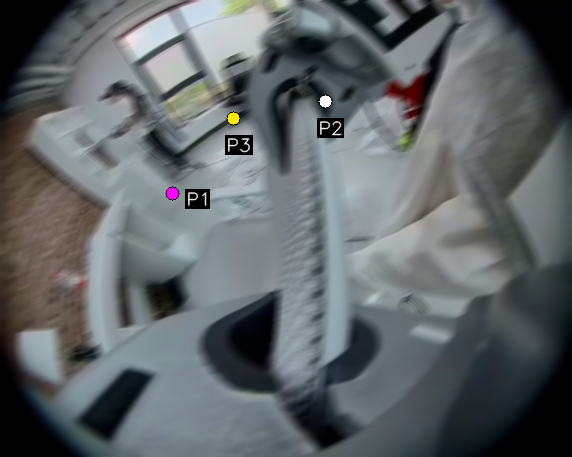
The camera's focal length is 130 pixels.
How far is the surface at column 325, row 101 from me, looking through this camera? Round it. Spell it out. Nine centimetres.
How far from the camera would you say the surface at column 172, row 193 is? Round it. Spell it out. One hundred thirty-eight centimetres.
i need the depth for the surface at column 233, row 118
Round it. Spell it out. Two hundred five centimetres.
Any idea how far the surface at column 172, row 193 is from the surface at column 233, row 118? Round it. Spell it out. One hundred eighty centimetres.
